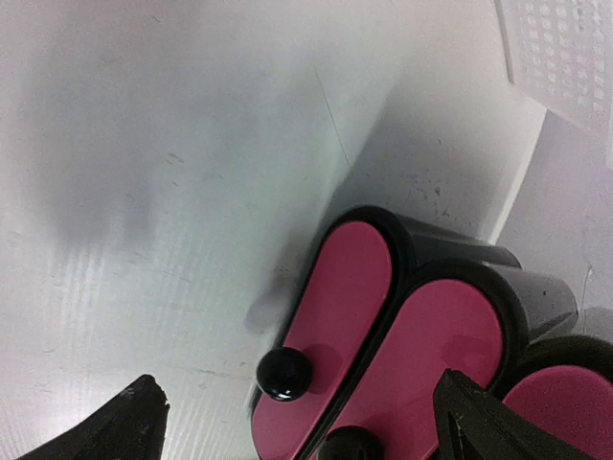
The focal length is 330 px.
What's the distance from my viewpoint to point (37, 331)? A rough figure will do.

The distance between the lens and point (37, 331) is 0.12 meters.

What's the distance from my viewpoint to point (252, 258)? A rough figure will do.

The distance between the lens and point (252, 258) is 0.17 meters.

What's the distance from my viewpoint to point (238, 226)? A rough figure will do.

The distance between the lens and point (238, 226) is 0.16 meters.

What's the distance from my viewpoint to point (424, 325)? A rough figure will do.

The distance between the lens and point (424, 325) is 0.12 meters.

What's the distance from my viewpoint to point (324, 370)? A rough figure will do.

The distance between the lens and point (324, 370) is 0.16 meters.

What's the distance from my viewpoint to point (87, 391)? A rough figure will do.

The distance between the lens and point (87, 391) is 0.15 meters.

